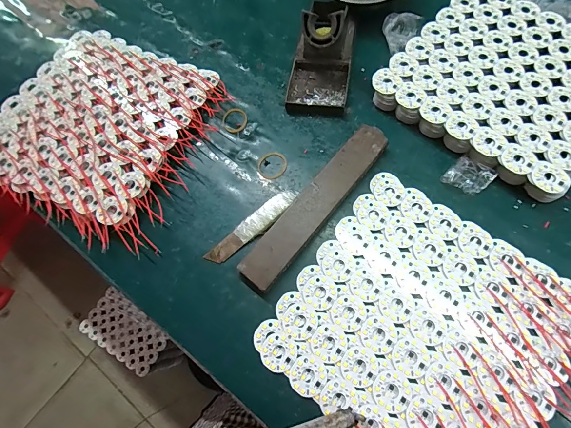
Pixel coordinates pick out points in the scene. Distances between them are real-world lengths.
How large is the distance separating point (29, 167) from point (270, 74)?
11.27 inches

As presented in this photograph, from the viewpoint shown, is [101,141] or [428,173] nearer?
[428,173]

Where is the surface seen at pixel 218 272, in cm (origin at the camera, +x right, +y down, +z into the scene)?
(-6.3, 5.7, 32.0)

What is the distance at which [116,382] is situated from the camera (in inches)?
36.73

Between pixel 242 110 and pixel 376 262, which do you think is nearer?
pixel 376 262

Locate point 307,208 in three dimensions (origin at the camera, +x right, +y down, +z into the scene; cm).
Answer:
(2.3, -0.5, 31.6)

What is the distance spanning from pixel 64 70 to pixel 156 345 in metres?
0.59

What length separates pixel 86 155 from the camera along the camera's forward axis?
0.37 meters

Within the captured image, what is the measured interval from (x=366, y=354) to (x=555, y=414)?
0.489ft

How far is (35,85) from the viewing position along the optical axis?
42.8 cm

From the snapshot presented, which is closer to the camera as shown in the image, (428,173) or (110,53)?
(428,173)

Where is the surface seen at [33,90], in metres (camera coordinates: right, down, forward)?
(-0.307, -0.152, 0.422)

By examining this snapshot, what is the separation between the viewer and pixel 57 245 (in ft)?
3.24

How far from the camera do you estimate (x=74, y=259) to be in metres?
1.01

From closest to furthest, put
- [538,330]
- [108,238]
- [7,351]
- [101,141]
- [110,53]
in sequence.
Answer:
[538,330], [108,238], [101,141], [110,53], [7,351]

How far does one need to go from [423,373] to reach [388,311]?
0.182ft

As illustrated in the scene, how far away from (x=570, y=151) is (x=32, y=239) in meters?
1.20

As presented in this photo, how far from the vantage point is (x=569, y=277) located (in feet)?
0.91

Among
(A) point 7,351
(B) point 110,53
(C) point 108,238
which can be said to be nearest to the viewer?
(C) point 108,238

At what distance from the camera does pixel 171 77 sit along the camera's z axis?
40.3cm

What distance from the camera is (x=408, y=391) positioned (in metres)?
0.26

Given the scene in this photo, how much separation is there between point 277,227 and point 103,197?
0.18 meters

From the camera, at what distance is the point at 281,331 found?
290mm
